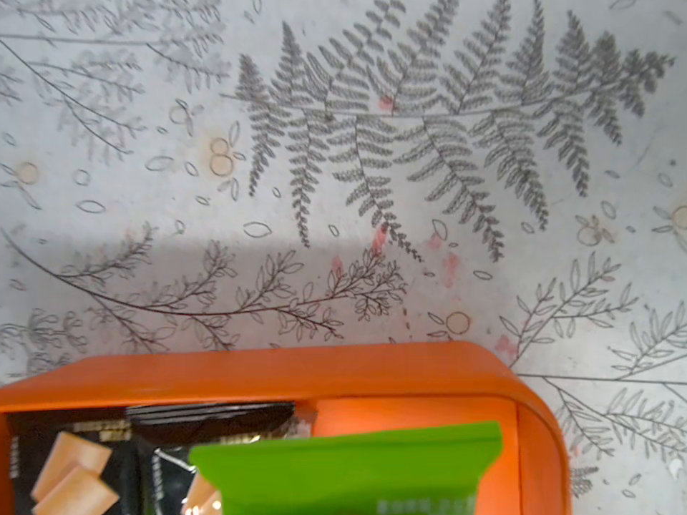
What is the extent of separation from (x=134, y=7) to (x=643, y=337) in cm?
22.3

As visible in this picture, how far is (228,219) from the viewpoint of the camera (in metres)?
0.187

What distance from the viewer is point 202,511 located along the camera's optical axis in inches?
5.97

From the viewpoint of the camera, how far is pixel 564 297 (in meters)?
0.176

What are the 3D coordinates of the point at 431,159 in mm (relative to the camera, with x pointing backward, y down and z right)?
(-180, -34, 33)

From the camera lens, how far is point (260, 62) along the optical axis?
18.5 cm

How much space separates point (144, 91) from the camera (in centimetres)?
18.9

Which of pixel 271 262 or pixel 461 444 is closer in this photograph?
pixel 461 444

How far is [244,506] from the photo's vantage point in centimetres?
7.0

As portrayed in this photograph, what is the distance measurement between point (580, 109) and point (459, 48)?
49mm

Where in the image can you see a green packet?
[357,506]

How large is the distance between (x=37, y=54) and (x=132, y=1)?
42 millimetres

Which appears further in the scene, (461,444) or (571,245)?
(571,245)

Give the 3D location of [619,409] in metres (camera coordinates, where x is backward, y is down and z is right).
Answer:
(-0.174, 0.053, 0.102)

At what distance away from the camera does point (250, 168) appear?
0.609 feet

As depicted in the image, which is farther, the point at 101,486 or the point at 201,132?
the point at 201,132

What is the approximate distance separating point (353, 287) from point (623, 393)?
0.106 metres

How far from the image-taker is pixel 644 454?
173mm
